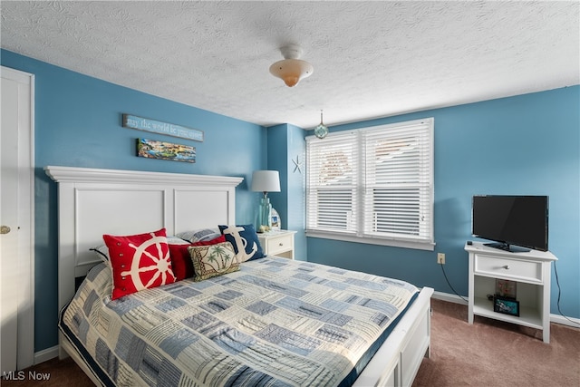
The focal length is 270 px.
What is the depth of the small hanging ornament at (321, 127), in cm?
287.1
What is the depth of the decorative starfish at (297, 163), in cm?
408.8
